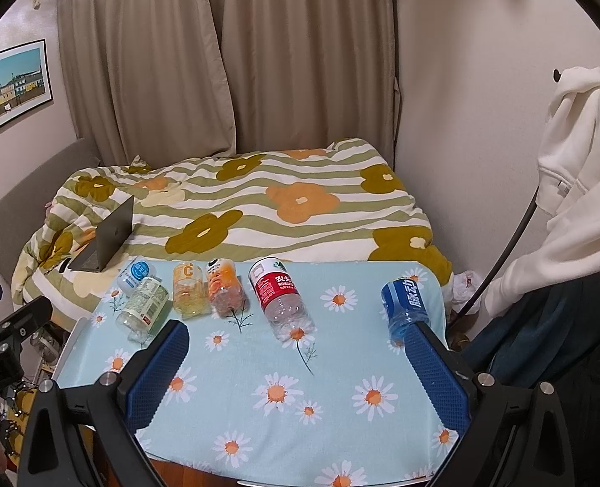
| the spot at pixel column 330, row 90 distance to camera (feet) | 4.5 |
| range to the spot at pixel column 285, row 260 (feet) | 2.2 |
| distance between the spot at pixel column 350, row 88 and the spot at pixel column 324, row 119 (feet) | 0.9 |
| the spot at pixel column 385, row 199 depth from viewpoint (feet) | 3.2 |
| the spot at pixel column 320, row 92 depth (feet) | 4.5 |
